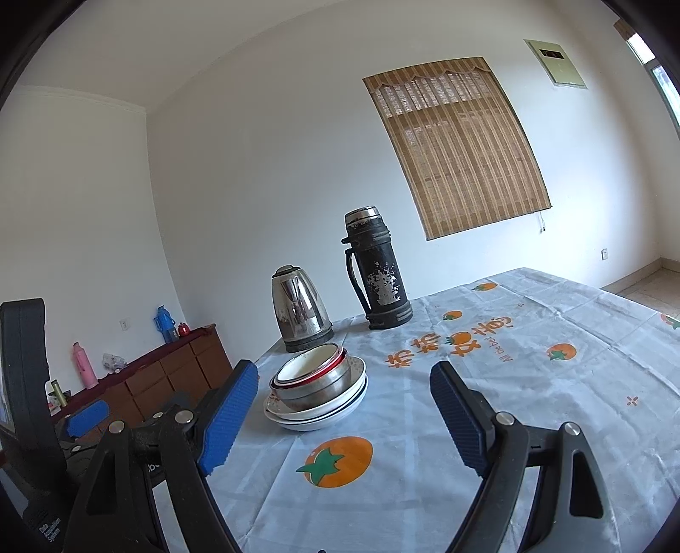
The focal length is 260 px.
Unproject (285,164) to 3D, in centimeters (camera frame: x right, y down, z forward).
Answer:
(-47.9, -107.3, 195.9)

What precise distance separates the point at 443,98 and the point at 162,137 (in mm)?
3112

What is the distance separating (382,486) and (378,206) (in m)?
1.899

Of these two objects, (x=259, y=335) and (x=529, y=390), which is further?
(x=259, y=335)

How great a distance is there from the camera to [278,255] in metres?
2.135

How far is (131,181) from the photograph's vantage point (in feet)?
6.689

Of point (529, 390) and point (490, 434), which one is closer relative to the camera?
point (490, 434)

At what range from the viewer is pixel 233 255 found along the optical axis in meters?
2.233

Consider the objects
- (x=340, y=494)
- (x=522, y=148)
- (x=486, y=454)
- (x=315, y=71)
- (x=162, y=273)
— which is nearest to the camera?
(x=486, y=454)

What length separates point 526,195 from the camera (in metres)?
1.625

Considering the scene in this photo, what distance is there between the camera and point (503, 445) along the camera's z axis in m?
0.061

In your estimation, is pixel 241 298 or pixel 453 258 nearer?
pixel 453 258

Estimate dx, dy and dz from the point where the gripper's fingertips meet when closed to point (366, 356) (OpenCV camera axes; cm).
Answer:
(5.1, 10.5, 43.9)

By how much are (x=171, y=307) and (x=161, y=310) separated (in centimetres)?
22.5

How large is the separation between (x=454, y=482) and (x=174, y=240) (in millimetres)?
3028

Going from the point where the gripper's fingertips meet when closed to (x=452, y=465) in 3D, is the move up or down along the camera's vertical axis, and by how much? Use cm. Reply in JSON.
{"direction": "down", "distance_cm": 14.2}

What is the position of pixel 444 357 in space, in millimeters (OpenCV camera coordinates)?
(188, 120, 447)

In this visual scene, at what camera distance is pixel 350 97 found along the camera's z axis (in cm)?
172.9

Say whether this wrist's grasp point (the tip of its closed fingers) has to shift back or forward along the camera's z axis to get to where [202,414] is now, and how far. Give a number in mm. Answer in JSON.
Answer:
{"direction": "back", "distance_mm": 51}

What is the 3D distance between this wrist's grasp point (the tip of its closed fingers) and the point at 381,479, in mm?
193

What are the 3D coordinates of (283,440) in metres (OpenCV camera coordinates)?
(-0.089, 0.222, 0.341)

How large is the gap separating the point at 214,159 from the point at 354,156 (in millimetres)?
1378

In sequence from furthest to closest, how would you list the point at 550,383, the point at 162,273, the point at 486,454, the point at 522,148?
the point at 162,273 > the point at 522,148 > the point at 550,383 > the point at 486,454

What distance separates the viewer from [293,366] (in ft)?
1.360

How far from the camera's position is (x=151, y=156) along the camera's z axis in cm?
227.1

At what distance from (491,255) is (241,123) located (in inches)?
98.14

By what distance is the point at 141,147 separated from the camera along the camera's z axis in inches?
84.96
